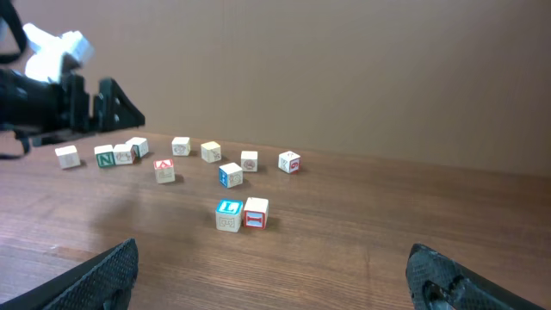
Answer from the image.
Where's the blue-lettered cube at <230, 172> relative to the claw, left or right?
left
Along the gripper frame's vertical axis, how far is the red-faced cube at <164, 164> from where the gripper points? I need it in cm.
down 14.4 cm
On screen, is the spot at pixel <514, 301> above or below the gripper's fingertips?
below
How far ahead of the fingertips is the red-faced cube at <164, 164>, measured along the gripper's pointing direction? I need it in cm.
approx. 35.5 cm
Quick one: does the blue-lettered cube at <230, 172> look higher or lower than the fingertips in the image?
higher
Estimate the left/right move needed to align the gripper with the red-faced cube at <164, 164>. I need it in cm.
left 18.9 cm
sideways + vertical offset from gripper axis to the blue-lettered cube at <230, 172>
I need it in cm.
left 7.3 cm, down 15.0 cm
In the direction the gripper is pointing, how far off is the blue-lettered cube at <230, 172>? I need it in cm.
approx. 33.9 cm
